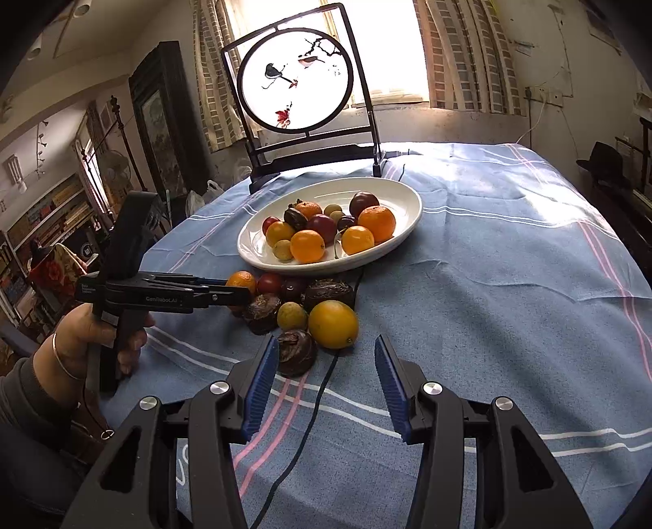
The big yellow fruit located at (x=331, y=320) width? Give it in cm.
=> 3.9 cm
Report the depth value at the big yellow fruit located at (x=331, y=320). Give it in cm.
=> 18.5 cm
Depth-wise, which is further back, the small yellow fruit located at (x=290, y=316) or the white oval plate?
=> The white oval plate
